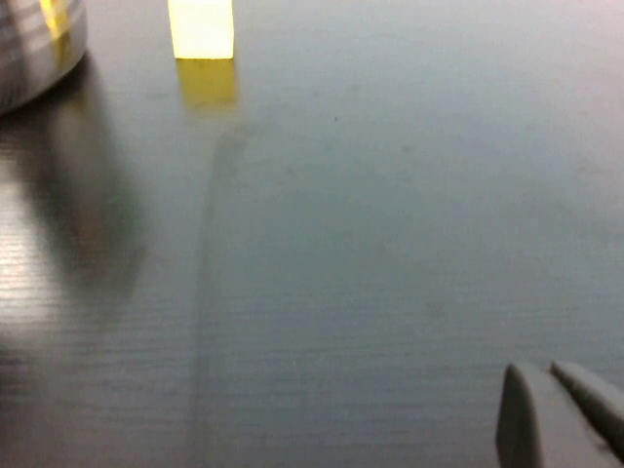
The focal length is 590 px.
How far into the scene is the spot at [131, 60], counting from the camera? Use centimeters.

approx. 35.1 centimeters

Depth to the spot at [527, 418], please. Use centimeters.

approx. 9.5 centimeters

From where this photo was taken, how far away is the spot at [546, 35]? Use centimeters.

approx. 38.7 centimeters

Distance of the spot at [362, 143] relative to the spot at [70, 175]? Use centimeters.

approx. 13.7 centimeters

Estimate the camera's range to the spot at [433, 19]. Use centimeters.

approx. 40.5 centimeters

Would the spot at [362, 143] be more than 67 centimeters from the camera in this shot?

nope

